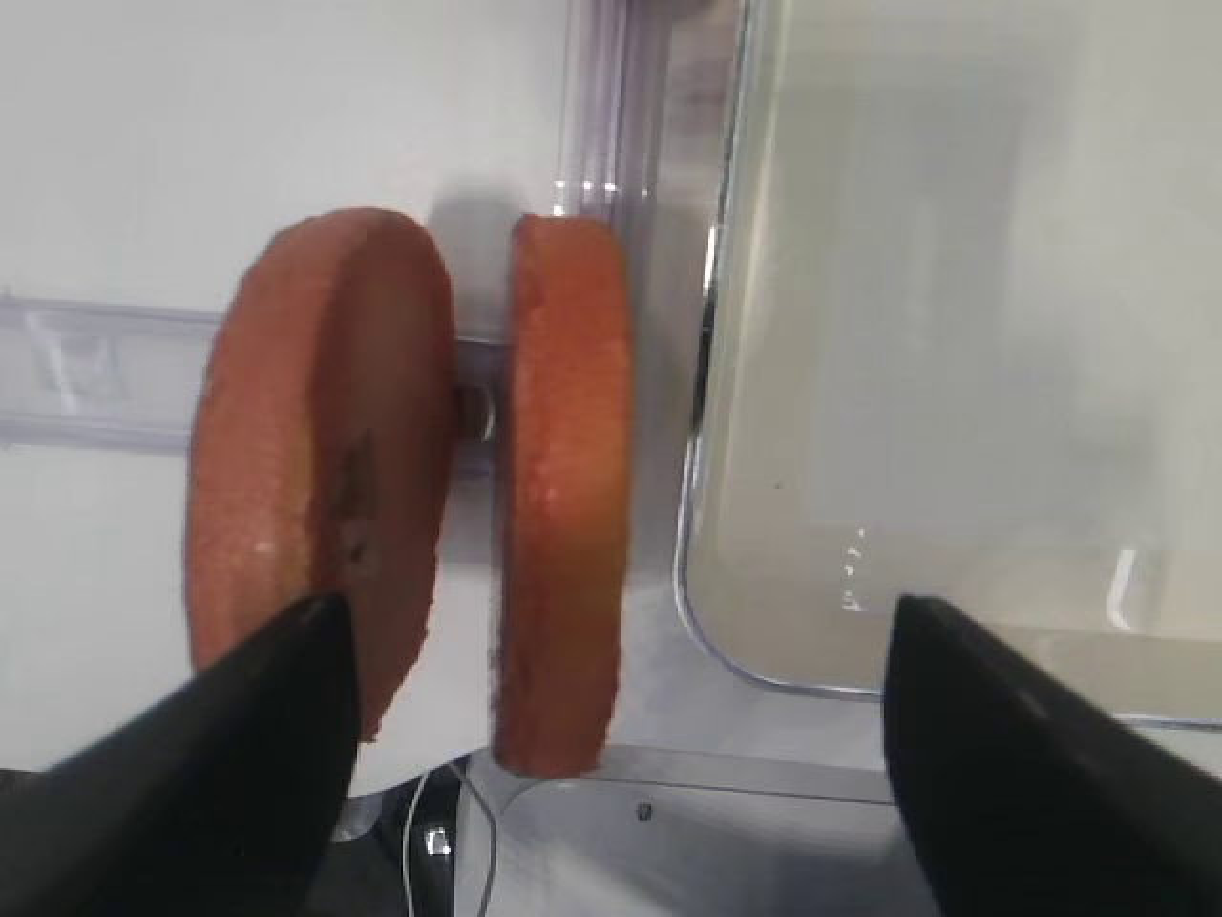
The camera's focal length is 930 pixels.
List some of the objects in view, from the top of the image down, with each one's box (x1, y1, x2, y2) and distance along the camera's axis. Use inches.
clear plastic container: [680, 0, 1222, 726], 8.3 in
clear plastic strip: [552, 0, 630, 218], 7.9 in
brown half-round block: [185, 208, 456, 739], 5.1 in
brown half-round block: [495, 216, 632, 778], 5.0 in
clear plastic strip: [0, 294, 502, 476], 8.8 in

